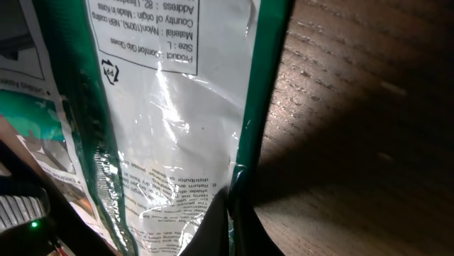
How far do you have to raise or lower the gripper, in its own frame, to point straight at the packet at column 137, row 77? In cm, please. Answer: Up: 5.2 cm
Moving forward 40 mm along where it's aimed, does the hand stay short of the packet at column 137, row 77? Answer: No
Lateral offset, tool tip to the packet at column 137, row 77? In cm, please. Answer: Left: 3.3 cm
